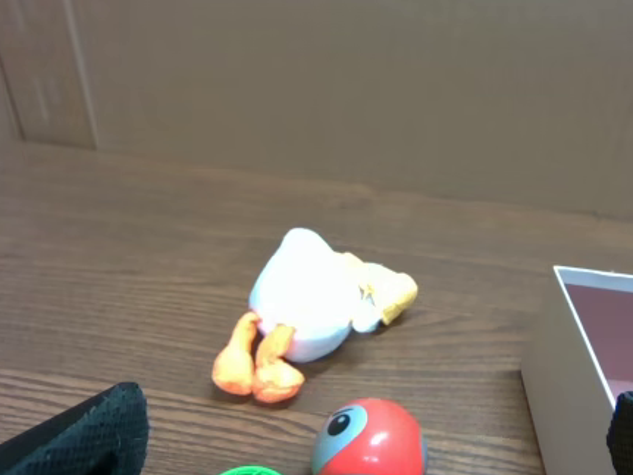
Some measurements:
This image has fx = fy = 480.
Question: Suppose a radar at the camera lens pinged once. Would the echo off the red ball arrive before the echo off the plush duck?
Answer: yes

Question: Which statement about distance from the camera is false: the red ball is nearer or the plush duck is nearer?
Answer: the plush duck is nearer

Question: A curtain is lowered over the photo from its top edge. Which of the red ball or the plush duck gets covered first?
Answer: the plush duck

